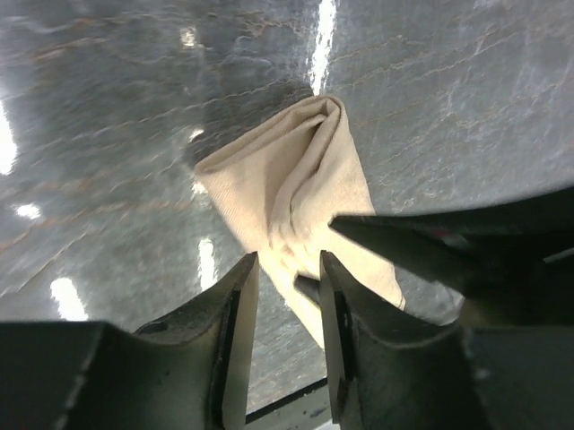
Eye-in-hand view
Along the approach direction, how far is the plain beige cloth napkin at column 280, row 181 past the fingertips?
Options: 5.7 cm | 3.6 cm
5.7 cm
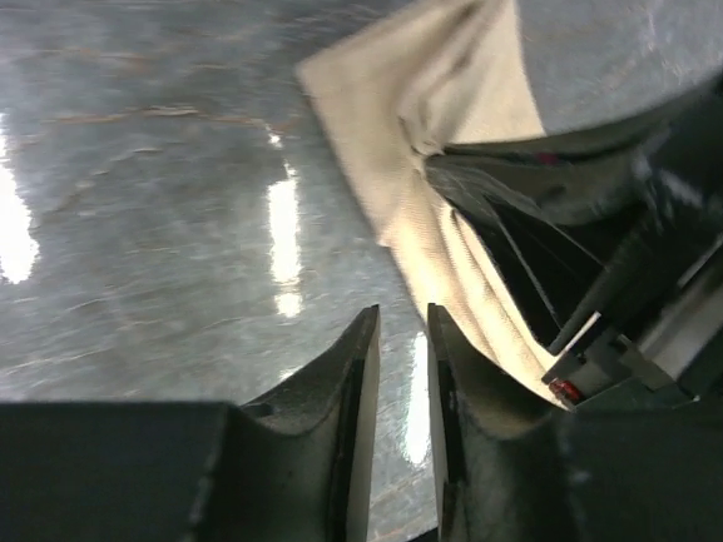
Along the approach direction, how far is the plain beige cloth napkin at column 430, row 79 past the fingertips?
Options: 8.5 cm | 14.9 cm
8.5 cm
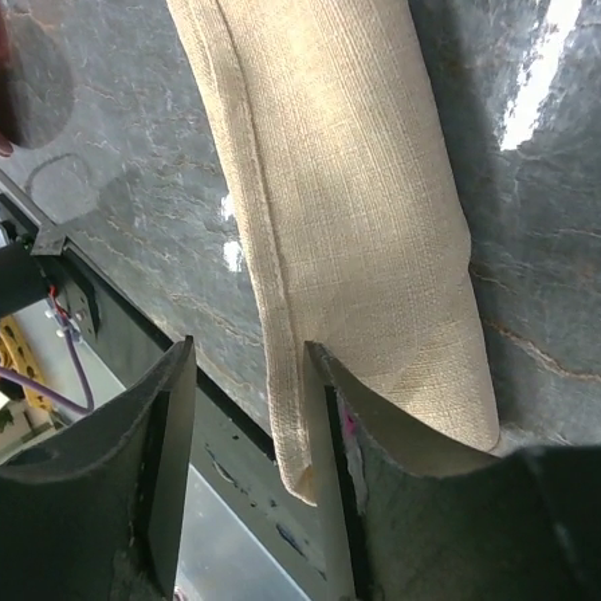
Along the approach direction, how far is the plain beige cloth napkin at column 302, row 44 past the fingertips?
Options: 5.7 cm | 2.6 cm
5.7 cm
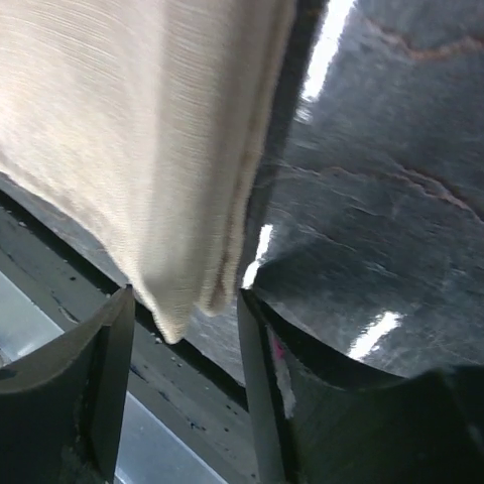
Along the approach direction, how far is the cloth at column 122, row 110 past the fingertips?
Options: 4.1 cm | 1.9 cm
4.1 cm
